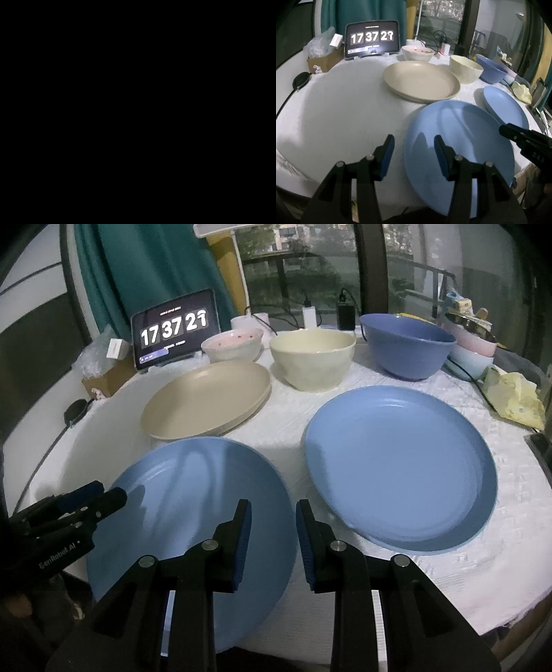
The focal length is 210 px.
### Between the beige plate seen at [207, 400] and the cream bowl seen at [311, 357], which is nearer the lens?
The cream bowl.

### Quick sanity check: the blue bowl seen at [407, 344] more than 400 mm out from the camera? Answer yes or no.
No.

### What's the straight distance from the blue bowl seen at [407, 344] over to the beige plate seen at [207, 400]? (Unit: mm)
~292 mm.

### camera-to-point [231, 307] minus camera-to-point [179, 411]? (Unit: mm)
~163 mm.

### Where along the depth axis is point [393, 478], counting from the camera? (Unit: mm)
~162 mm.

### i need the depth for point [366, 284]
(Unit: mm)
~416 mm.

